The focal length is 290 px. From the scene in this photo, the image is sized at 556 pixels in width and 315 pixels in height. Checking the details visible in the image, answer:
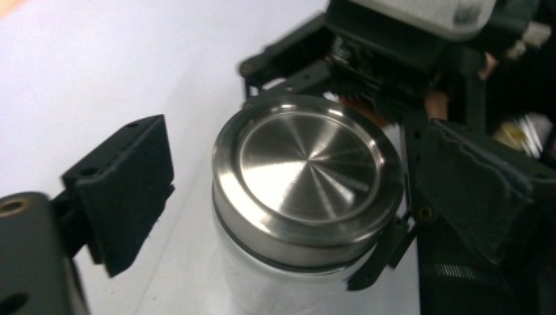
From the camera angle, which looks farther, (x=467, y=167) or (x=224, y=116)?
(x=224, y=116)

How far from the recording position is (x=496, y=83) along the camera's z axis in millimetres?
200

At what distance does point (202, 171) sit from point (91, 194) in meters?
0.199

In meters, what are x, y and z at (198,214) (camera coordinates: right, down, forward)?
(-0.066, 0.047, 0.238)

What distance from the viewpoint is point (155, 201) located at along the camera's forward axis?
0.281 feet

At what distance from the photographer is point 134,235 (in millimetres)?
76

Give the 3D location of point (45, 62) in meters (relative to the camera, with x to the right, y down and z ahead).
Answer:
(-0.258, -0.105, 0.312)

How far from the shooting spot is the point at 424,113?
138mm

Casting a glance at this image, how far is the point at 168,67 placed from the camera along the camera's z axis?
32.8cm

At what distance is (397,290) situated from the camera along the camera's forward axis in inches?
8.68

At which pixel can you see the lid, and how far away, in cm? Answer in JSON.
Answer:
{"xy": [308, 168], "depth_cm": 10.9}

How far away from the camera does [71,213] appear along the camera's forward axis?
2.49 inches

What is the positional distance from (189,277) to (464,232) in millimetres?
191

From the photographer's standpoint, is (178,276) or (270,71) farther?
(178,276)

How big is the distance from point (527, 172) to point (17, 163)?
0.334 m

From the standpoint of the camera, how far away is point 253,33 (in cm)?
37.9

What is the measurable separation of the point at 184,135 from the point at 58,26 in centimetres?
23.5
